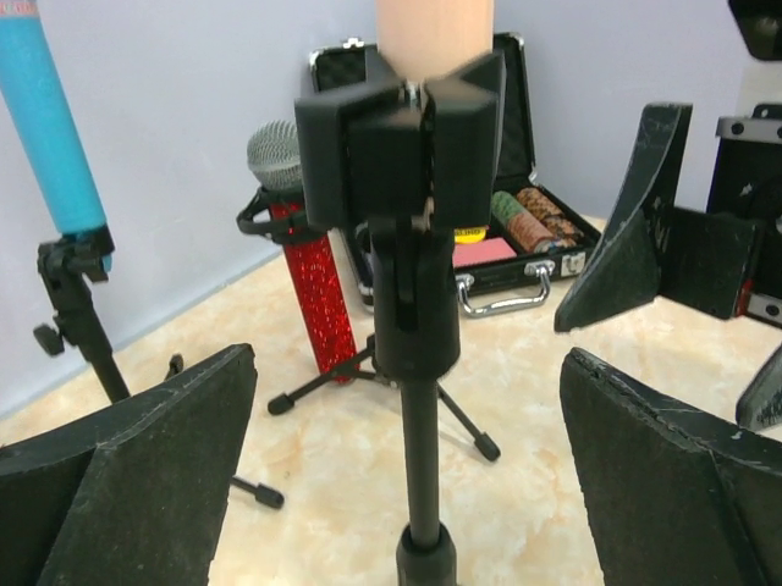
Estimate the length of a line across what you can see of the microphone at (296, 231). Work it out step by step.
True span ≈ 21.2 cm
Opposite edges: (266, 125), (335, 364)
Apparent span = √((335 - 266)² + (364 - 125)²) = 249 px
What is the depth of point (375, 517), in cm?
37.8
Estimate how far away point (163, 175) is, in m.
0.581
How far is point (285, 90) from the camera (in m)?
0.685
